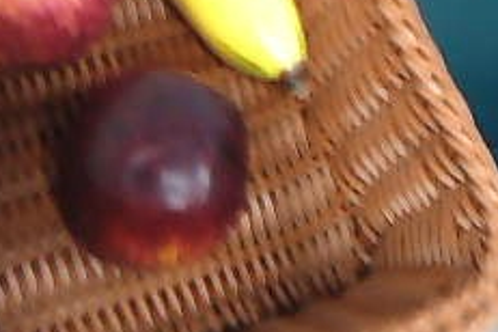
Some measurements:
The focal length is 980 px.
**Question:** Does the plum need to be pushed right or left to be horizontally centred in the photo?
**Answer:** right

**Question:** Looking at the gripper camera image, is the plum narrower than 0.1 m?
**Answer:** yes

